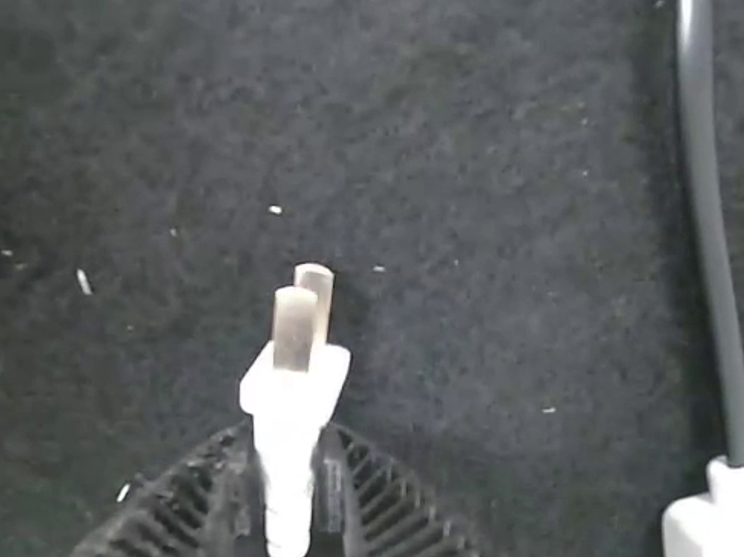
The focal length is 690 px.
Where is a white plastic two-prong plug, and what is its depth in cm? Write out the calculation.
Position in the image: (292, 383)
Edge pixels: (264, 511), (319, 265)
Size in the image = √((319 − 264)² + (511 − 265)²) = 252 px
True size ≈ 4.3 cm
Distance = focal length × true size / size in the image = 690 × 4.3 / 252 = 11.8 cm
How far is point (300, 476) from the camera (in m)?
0.116
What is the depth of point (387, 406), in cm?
12.4
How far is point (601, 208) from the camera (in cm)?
11.4
